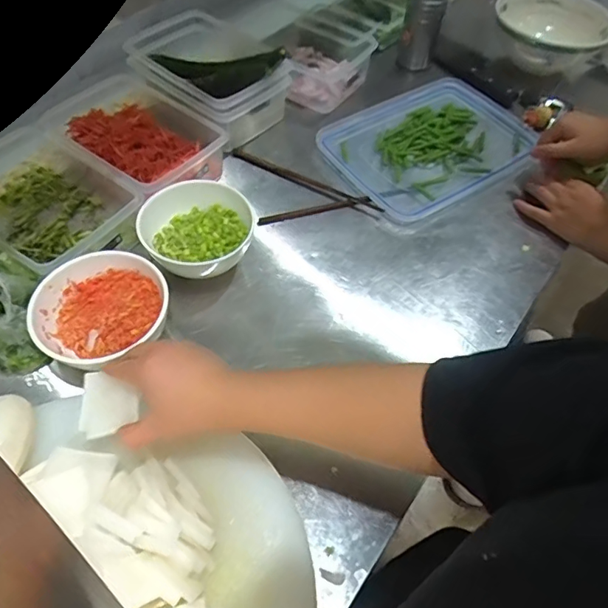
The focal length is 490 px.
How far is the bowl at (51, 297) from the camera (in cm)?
53.1
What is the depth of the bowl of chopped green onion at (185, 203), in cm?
60.8
